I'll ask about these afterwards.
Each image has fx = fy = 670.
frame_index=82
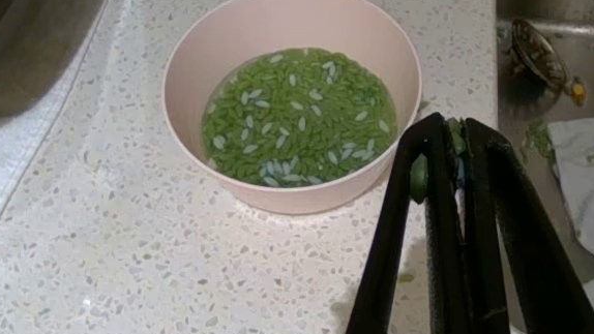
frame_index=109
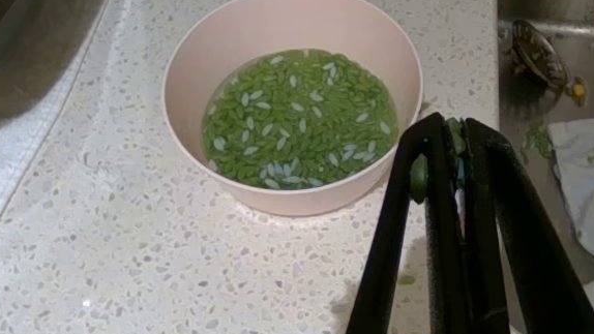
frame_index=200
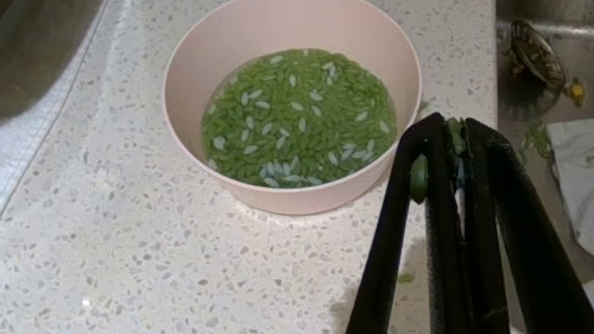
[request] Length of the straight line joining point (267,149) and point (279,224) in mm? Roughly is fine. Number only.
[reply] 39
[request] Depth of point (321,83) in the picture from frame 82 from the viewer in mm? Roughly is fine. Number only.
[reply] 348
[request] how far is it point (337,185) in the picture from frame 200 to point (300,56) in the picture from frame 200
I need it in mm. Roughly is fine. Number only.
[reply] 89
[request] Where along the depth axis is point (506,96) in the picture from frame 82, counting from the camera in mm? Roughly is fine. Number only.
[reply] 597
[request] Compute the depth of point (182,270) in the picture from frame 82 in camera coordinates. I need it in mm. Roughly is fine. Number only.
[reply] 340
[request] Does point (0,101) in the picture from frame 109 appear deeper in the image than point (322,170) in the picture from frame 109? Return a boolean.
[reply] True
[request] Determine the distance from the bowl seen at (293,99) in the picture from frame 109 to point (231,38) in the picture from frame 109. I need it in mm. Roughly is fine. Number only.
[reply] 44
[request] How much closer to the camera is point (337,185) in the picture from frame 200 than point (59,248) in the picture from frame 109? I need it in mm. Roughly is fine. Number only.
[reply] 52
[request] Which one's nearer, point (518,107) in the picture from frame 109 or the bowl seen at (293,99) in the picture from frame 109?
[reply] bowl seen at (293,99) in the picture from frame 109
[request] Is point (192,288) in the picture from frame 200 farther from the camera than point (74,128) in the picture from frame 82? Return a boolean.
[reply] False
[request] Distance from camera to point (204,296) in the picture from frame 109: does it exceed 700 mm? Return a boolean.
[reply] False
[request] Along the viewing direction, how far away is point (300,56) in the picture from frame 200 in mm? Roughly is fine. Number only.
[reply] 358
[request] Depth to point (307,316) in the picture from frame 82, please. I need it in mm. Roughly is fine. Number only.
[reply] 318
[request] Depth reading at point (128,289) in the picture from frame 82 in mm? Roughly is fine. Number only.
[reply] 339
